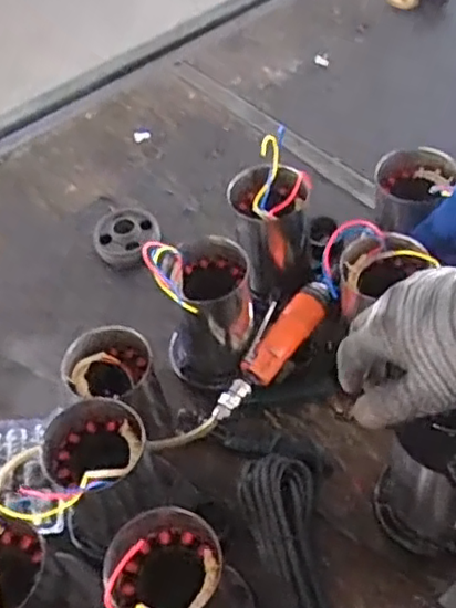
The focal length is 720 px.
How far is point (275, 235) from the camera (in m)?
0.83
